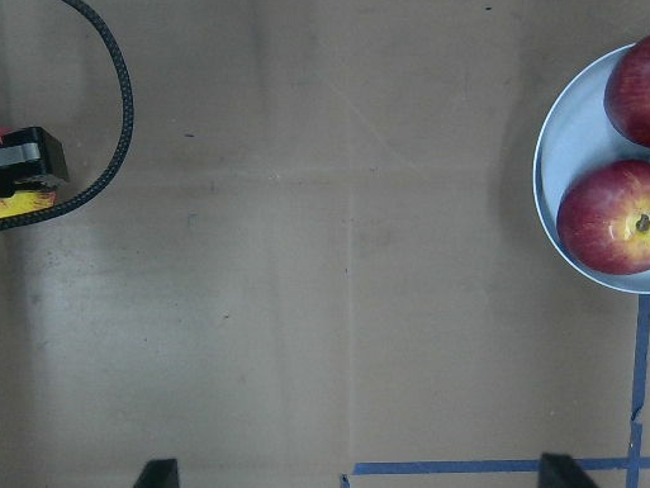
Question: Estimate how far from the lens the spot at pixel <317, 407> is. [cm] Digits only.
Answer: 46.8

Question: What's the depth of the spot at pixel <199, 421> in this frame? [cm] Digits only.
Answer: 46.7

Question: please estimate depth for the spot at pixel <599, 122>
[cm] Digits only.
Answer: 44.4

